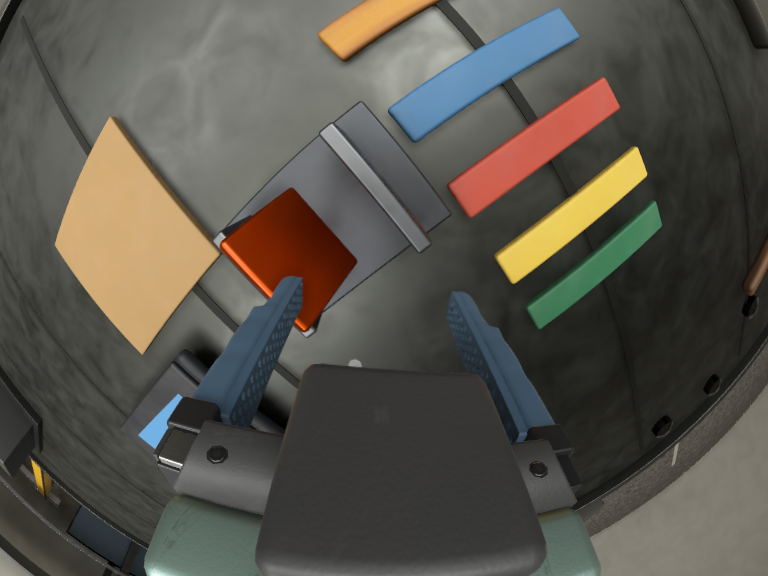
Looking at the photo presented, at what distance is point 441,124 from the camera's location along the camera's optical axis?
7.75 inches

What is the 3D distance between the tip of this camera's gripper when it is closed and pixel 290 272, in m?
0.053

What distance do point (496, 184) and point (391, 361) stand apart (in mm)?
180

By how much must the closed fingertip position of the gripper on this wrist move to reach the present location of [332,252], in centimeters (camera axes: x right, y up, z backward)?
(-3.0, 2.9, -3.6)

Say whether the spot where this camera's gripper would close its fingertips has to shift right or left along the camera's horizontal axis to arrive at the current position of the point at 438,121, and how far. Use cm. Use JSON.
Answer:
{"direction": "right", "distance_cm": 4.2}

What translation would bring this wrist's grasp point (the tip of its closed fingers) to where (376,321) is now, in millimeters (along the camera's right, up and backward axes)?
(-2, -23, -98)

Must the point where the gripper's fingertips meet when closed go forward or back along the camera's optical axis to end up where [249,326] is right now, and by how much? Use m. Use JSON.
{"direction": "back", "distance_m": 0.057}

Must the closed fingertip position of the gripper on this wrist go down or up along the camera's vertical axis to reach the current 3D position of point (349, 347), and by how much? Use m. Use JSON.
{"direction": "down", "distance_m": 0.049}

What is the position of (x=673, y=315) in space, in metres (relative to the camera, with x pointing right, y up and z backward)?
(0.378, -0.036, -0.279)

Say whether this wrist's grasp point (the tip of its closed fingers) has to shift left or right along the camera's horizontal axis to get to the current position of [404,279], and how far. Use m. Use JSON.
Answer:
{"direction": "right", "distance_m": 0.021}

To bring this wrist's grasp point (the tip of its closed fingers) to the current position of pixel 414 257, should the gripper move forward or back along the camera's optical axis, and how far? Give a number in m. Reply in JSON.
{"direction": "forward", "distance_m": 0.075}

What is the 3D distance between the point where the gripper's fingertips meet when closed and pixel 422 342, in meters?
0.123

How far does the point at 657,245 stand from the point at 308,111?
0.362 meters

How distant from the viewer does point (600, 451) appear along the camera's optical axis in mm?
387

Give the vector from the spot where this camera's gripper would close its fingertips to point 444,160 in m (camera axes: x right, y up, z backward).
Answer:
(0.049, 0.100, -0.045)

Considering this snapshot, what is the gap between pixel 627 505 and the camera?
260.7 centimetres

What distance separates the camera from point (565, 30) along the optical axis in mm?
156

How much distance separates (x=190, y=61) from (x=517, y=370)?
0.997ft

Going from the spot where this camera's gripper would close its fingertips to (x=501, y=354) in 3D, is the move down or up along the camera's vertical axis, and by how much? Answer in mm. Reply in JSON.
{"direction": "down", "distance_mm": 20}

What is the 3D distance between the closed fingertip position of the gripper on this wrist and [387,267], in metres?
0.082
